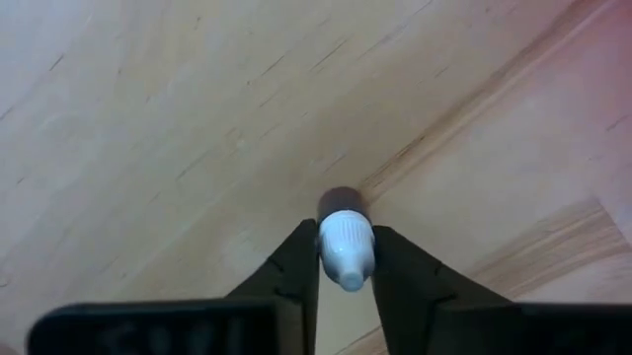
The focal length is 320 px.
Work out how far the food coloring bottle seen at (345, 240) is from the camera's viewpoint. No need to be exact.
0.09 m

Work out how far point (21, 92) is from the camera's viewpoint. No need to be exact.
0.11 m

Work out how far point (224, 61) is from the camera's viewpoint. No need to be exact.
0.11 m

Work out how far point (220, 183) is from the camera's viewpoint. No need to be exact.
0.12 m

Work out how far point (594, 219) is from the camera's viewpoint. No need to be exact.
0.12 m

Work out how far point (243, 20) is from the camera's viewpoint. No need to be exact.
0.10 m

